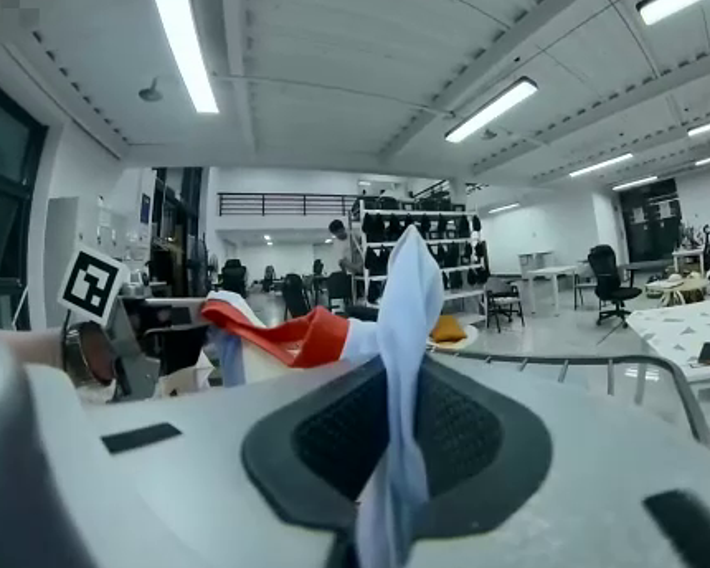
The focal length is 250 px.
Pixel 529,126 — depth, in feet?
8.1 feet

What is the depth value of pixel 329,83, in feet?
6.3 feet

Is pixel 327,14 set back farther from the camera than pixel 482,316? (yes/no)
no

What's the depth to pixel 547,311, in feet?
12.5 feet

